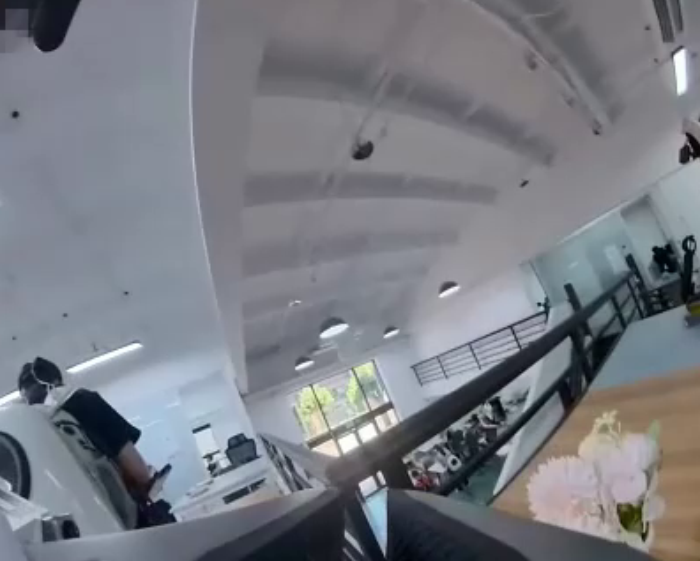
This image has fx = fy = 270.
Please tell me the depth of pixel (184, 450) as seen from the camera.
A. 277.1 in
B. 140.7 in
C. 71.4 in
B
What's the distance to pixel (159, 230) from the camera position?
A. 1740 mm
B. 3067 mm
B
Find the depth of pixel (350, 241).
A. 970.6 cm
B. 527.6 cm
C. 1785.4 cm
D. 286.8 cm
B
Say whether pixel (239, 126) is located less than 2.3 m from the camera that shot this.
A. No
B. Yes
B
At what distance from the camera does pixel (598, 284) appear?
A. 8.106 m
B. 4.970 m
B
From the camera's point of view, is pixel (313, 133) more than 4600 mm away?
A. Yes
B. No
B
